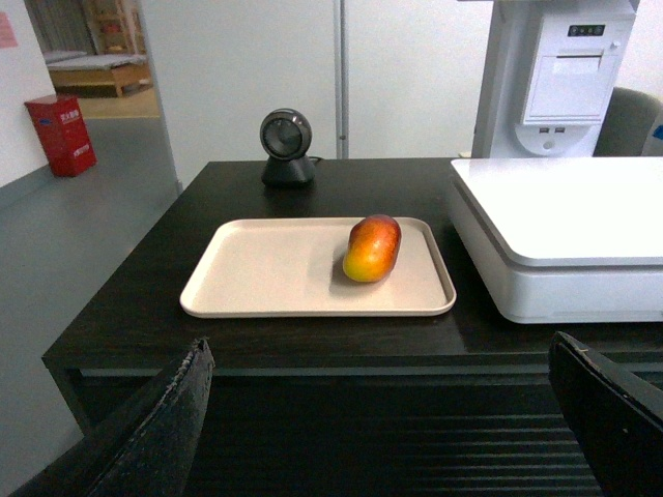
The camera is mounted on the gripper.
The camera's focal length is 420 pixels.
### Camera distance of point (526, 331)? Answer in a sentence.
From the lens, point (526, 331) is about 0.412 metres away.

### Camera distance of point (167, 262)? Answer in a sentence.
From the lens, point (167, 262) is about 0.547 metres away.

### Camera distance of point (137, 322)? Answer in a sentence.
From the lens, point (137, 322) is about 0.442 metres away.

